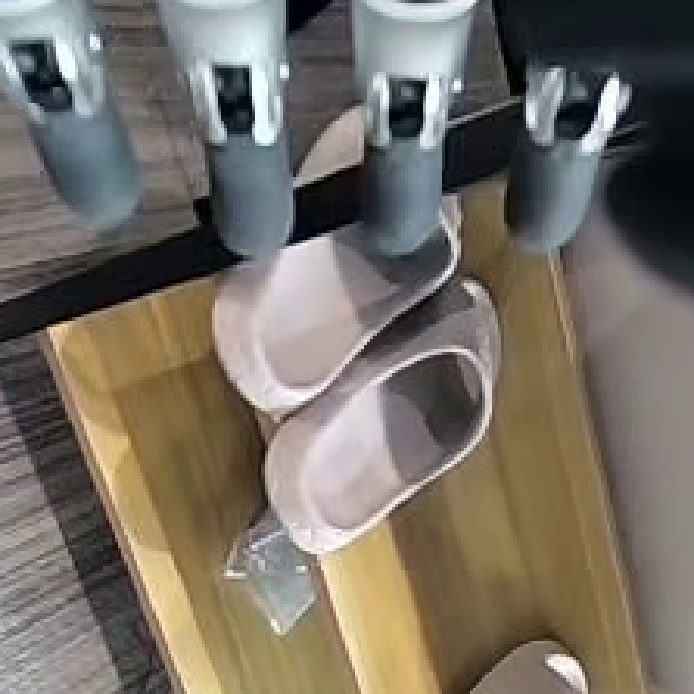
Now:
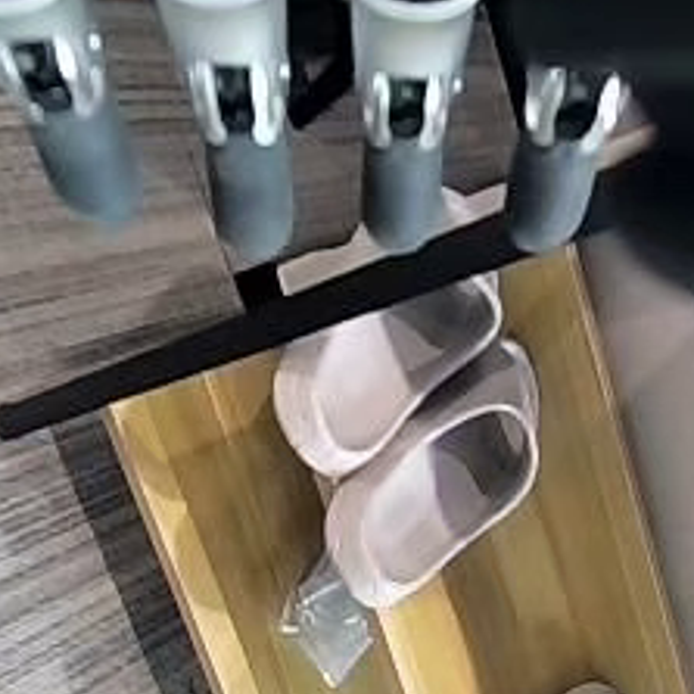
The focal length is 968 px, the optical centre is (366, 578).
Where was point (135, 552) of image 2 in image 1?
[76, 487]
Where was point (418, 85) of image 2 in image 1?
on the gripper
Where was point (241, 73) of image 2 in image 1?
on the gripper
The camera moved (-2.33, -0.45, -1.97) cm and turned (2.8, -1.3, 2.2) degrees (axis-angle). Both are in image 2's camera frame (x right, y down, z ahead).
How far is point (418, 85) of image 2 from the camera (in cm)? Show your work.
In image 1: it moves with the camera, so can't triangulate
Depth ≈ 13.3 cm
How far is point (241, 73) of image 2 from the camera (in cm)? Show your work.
In image 1: it moves with the camera, so can't triangulate
Depth ≈ 13.4 cm
